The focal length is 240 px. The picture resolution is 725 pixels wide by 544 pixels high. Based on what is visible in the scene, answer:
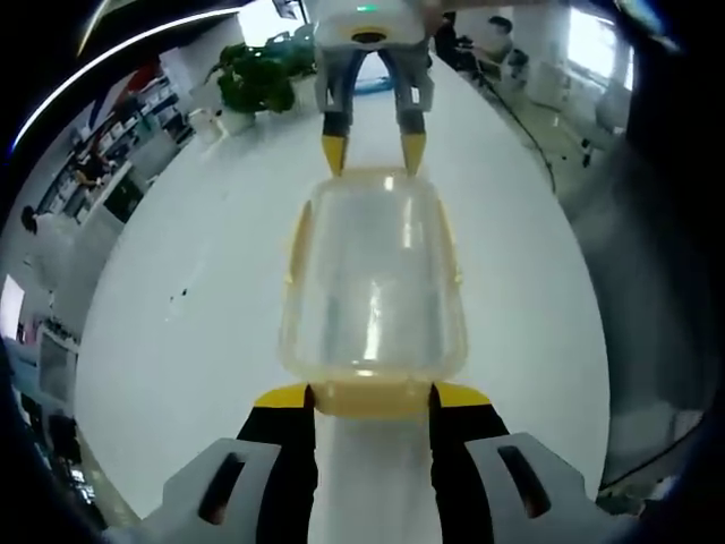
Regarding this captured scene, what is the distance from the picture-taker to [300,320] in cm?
20.2

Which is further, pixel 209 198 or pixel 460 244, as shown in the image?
pixel 209 198

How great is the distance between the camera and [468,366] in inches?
8.06

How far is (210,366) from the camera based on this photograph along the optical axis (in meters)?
0.235

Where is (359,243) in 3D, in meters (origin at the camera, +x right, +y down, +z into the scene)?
(-0.009, -0.028, 0.232)

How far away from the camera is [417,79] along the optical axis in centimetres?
14.8

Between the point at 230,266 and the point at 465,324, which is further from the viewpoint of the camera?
the point at 230,266

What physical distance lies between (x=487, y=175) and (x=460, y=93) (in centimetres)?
45.0

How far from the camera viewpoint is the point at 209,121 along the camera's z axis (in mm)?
549

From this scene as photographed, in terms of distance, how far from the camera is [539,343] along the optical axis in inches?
7.88

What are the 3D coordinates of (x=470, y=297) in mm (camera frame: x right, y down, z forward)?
(108, 27, 240)

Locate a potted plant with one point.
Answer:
[261,73]

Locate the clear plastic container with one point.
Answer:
[375,285]

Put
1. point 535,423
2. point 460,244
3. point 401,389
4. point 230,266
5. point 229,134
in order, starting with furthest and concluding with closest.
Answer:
point 229,134 > point 230,266 > point 460,244 > point 535,423 > point 401,389

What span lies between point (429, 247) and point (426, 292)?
0.049 meters

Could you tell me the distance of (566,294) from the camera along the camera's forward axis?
0.718ft

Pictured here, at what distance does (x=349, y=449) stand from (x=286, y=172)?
1.443ft

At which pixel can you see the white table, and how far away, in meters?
(193,306), 0.284 meters

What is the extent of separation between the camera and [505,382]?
0.189 metres
